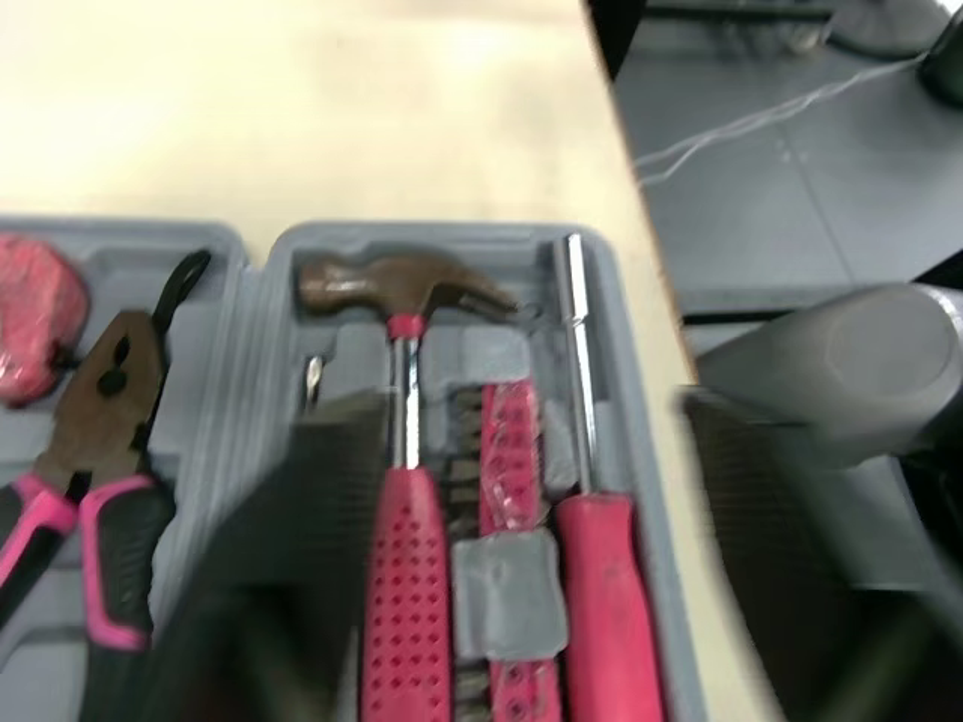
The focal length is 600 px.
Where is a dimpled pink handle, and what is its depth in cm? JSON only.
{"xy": [610, 655], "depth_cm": 15.2}
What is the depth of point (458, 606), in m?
0.158
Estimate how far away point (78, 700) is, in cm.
14.1
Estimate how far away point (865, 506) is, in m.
0.071
